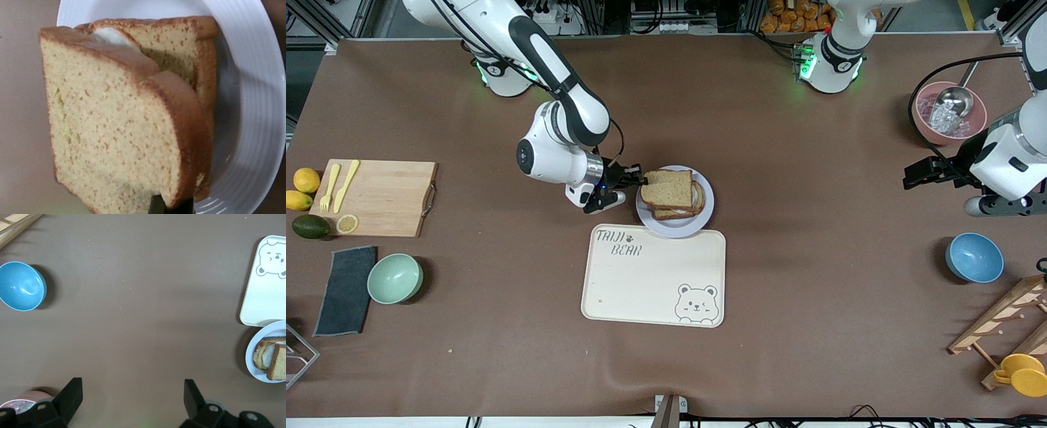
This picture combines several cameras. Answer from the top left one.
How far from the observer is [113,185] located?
7.00 inches

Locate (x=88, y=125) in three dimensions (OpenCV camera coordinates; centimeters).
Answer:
(-2.8, 1.0, 18.4)

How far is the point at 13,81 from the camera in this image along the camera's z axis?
469 millimetres

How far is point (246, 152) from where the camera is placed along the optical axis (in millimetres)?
180

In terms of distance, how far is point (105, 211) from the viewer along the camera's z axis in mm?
190

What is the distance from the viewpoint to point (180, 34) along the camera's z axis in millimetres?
179

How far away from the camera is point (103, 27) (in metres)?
0.222

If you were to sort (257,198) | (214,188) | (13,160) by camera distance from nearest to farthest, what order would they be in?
(257,198) → (214,188) → (13,160)

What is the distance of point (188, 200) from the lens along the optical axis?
15.2 centimetres

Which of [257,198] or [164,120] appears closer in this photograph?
[164,120]

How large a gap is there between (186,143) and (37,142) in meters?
0.363

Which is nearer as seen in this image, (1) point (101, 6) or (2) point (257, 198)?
(2) point (257, 198)

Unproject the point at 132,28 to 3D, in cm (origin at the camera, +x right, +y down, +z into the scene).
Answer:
(-0.6, -4.9, 20.6)

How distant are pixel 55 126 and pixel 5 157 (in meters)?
0.396

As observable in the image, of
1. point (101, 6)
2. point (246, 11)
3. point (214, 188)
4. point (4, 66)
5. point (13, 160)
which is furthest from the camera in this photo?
point (13, 160)

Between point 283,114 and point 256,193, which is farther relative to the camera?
point 256,193

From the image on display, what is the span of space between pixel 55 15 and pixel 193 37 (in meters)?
0.218

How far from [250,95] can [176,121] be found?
5.8 centimetres

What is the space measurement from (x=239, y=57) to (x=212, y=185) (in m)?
0.084

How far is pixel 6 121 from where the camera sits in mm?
526

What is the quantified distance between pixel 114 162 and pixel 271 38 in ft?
0.328

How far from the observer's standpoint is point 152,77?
14.6 centimetres

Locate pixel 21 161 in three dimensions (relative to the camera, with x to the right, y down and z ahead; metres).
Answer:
(-0.176, 0.079, 0.520)
